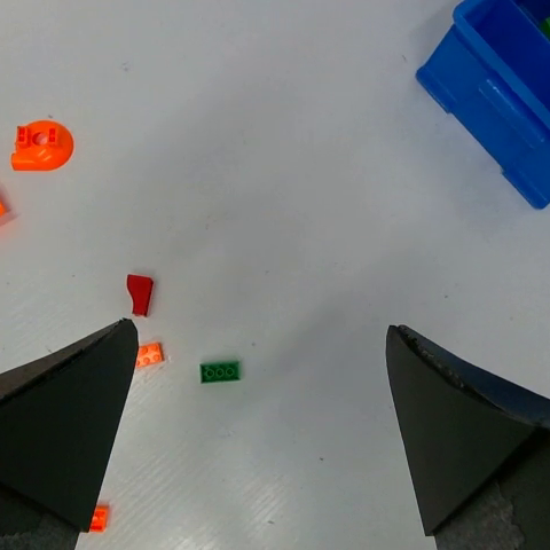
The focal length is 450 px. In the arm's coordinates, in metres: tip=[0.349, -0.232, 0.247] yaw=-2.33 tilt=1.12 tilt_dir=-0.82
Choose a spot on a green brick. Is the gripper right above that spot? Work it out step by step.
Green brick: pixel (225, 371)
Spot straight below the gripper: (233, 363)
Offset right in the image ≈ -0.007 m
Offset up in the image ≈ -0.006 m
Image right, in the arm's axes = (cos(yaw), sin(yaw)) = (cos(-2.33), sin(-2.33)) = (-0.688, -0.725)
Image up, in the arm's axes = (-sin(yaw), cos(yaw)) = (0.725, -0.688)
Move = offset right * image right + offset up * image up = -0.007 * (-0.688, -0.725) + (-0.006) * (0.725, -0.688) = (0.000, 0.009) m
Goal = tip + move = (0.349, -0.232) + (0.000, 0.009) = (0.349, -0.223) m
Length of the move = sqrt(0.000^2 + 0.009^2) = 0.009 m
Lined up (within 0.02 m)? 0.009 < 0.02, so yes
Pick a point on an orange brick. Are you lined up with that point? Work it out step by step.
Orange brick: pixel (150, 352)
Spot straight below the gripper: (233, 363)
Offset right in the image ≈ -0.068 m
Offset up in the image ≈ 0.007 m
Image right, in the arm's axes = (cos(yaw), sin(yaw)) = (cos(-2.33), sin(-2.33)) = (-0.688, -0.725)
Image up, in the arm's axes = (-sin(yaw), cos(yaw)) = (0.725, -0.688)
Move = offset right * image right + offset up * image up = -0.068 * (-0.688, -0.725) + 0.007 * (0.725, -0.688) = (0.052, 0.044) m
Goal = tip + move = (0.349, -0.232) + (0.052, 0.044) = (0.401, -0.188) m
Length of the move = sqrt(0.052^2 + 0.044^2) = 0.068 m
Lined up (within 0.02 m)? 0.068 >= 0.02, so no
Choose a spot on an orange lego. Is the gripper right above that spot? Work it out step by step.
Orange lego: pixel (44, 142)
Spot straight below the gripper: (233, 363)
Offset right in the image ≈ -0.171 m
Offset up in the image ≈ 0.183 m
Image right, in the arm's axes = (cos(yaw), sin(yaw)) = (cos(-2.33), sin(-2.33)) = (-0.688, -0.725)
Image up, in the arm's axes = (-sin(yaw), cos(yaw)) = (0.725, -0.688)
Move = offset right * image right + offset up * image up = -0.171 * (-0.688, -0.725) + 0.183 * (0.725, -0.688) = (0.250, -0.002) m
Goal = tip + move = (0.349, -0.232) + (0.250, -0.002) = (0.599, -0.234) m
Length of the move = sqrt(0.250^2 + (-0.002)^2) = 0.250 m
Lined up (within 0.02 m)? 0.250 >= 0.02, so no
